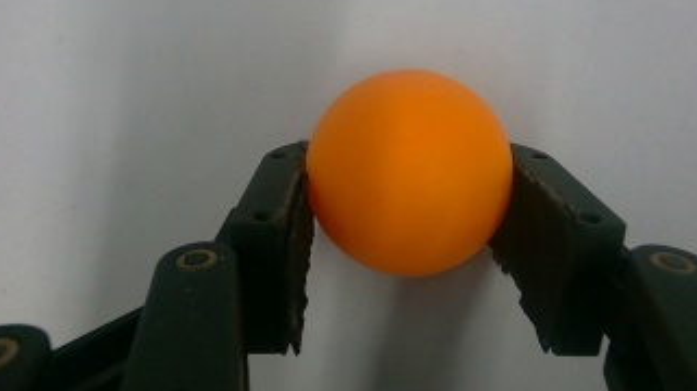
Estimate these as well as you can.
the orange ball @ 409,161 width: 3.5 centimeters.
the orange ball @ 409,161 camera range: 7.2 centimeters.
